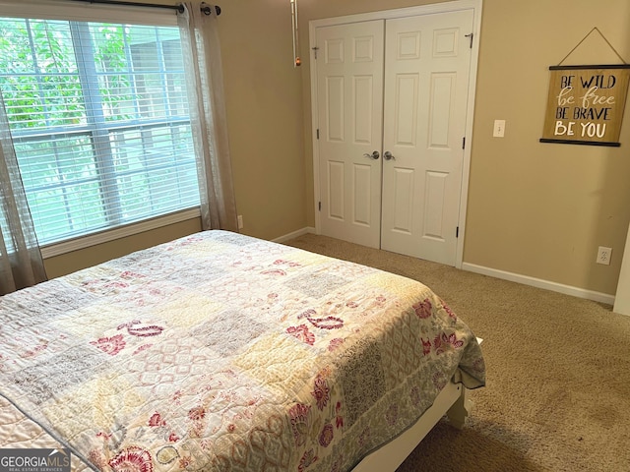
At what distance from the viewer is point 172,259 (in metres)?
2.25

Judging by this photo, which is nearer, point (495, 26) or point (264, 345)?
point (264, 345)

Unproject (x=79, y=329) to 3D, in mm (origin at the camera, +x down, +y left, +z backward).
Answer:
(330, 826, -1605)

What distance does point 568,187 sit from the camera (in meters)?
3.07

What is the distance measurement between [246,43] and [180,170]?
1.19 m

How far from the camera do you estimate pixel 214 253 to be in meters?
2.30

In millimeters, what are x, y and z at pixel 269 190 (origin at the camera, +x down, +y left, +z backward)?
(-422, 422, -4227)

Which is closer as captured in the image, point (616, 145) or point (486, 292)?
point (616, 145)

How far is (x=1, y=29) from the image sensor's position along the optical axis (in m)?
2.52

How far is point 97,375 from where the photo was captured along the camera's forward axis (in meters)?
1.34

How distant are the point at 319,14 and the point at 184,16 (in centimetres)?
127

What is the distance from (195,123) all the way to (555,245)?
108 inches

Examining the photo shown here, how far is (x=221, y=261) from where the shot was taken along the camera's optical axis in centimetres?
219

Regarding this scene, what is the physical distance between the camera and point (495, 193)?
3.41m

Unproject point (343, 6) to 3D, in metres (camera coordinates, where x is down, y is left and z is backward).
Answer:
(-1.91, -0.23, -3.81)

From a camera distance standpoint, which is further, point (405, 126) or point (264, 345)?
point (405, 126)

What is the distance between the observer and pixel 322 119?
4266 millimetres

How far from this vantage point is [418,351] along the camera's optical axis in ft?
5.54

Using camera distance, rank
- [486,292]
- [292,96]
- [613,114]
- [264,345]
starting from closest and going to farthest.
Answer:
1. [264,345]
2. [613,114]
3. [486,292]
4. [292,96]

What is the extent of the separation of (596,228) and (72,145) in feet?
11.3

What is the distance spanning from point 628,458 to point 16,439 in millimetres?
2216

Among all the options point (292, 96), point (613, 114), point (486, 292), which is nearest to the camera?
point (613, 114)

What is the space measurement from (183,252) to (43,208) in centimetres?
115
